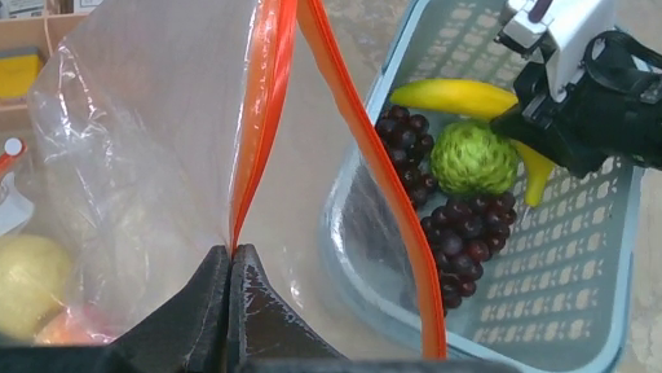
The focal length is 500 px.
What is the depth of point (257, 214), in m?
0.479
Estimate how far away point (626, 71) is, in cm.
31.0
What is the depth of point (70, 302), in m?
0.384
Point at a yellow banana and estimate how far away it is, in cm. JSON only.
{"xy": [466, 97], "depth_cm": 43.7}
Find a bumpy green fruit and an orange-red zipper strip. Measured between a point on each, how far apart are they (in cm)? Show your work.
Bumpy green fruit: pixel (471, 159), depth ≈ 45.4 cm
Orange-red zipper strip: pixel (0, 166), depth ≈ 45.9 cm
Gap in the image plane ≈ 42.9 cm
Depth gap = 45.9 − 45.4 = 0.5 cm
Distance = √(gap in the image plane² + depth gap²) = √(42.9² + 0.5²) = 42.9 cm
